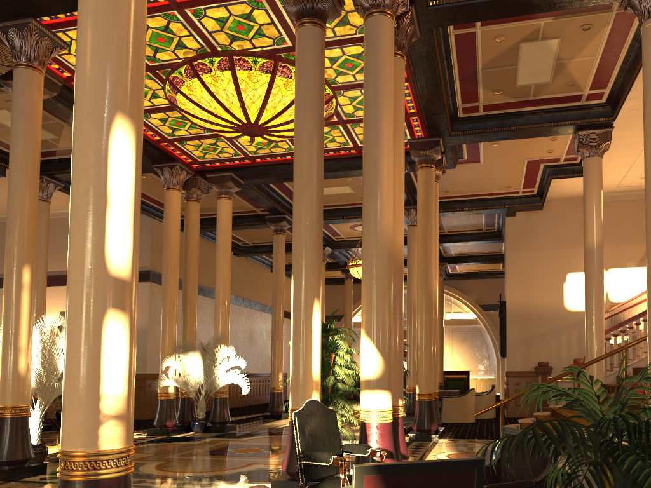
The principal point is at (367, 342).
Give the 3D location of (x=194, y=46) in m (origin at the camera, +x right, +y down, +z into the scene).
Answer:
(-2.66, -4.41, 8.23)

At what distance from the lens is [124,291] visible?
2.94 metres

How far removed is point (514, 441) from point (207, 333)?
59.8ft

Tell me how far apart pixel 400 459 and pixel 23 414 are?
16.0ft

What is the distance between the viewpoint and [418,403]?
1070cm

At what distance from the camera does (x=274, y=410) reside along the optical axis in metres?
15.7

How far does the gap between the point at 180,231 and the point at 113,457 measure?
16227 mm

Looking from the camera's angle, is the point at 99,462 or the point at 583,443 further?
the point at 99,462

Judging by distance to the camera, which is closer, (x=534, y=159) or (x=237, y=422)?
(x=534, y=159)

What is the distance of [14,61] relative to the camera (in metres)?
7.26

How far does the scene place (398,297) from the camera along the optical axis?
687 cm

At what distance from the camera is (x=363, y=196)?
6188 millimetres

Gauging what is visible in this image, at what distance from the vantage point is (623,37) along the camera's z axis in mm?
8090

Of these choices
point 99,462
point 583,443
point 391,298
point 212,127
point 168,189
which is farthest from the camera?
point 168,189

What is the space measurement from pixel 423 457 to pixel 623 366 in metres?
3.27

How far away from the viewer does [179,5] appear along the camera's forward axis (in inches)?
286

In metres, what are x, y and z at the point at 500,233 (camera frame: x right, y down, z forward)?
(4.51, -3.78, 19.15)

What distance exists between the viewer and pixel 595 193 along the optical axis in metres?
10.5

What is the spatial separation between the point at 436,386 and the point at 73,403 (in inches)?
361

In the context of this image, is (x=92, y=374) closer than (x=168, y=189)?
Yes

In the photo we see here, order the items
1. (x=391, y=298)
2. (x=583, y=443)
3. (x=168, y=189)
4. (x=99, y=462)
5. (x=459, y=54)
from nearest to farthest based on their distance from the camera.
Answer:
1. (x=583, y=443)
2. (x=99, y=462)
3. (x=391, y=298)
4. (x=459, y=54)
5. (x=168, y=189)

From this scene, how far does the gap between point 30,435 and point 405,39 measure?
7.00 metres

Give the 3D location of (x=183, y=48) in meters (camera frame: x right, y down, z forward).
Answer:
(-2.84, -4.41, 8.28)
